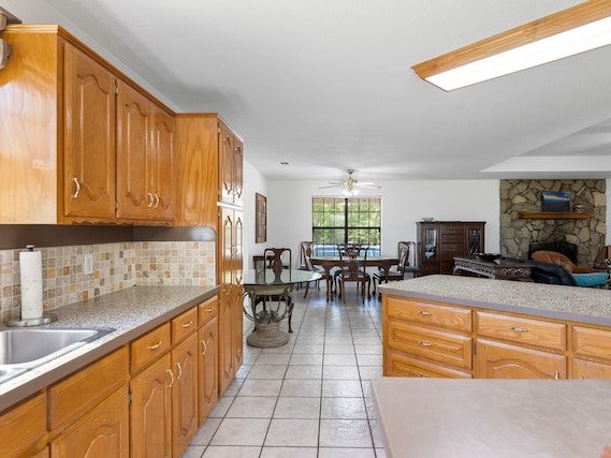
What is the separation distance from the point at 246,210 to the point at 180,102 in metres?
2.66

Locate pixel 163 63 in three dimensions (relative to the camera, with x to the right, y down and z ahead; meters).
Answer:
(-0.94, -1.10, 2.28)

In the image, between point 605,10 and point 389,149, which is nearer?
point 605,10

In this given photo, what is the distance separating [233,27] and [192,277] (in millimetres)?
1607

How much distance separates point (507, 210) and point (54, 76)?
25.8 ft

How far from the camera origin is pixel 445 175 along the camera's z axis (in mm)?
6654

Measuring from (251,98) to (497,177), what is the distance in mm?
5892

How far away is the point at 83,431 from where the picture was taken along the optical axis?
3.71 ft

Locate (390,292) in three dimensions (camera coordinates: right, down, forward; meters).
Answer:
(0.60, 0.45, 2.36)

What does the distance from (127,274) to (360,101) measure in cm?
227

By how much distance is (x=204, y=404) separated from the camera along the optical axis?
216cm

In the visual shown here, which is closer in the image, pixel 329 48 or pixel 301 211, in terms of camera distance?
pixel 329 48

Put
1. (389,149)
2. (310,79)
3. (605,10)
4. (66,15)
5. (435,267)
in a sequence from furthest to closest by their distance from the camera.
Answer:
1. (435,267)
2. (389,149)
3. (310,79)
4. (66,15)
5. (605,10)

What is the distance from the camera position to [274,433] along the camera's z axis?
2.11 m

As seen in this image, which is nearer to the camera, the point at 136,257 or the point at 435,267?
the point at 136,257

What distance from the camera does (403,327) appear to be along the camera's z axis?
2.30 meters

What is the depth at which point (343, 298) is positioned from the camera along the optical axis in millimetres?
5699

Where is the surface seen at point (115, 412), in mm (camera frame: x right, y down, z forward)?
(-716, 695, 1309)

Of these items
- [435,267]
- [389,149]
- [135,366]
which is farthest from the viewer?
[435,267]

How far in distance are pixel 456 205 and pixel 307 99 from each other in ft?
18.3

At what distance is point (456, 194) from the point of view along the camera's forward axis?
730 cm

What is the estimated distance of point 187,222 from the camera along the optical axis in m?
2.38

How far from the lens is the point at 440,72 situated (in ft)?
5.09
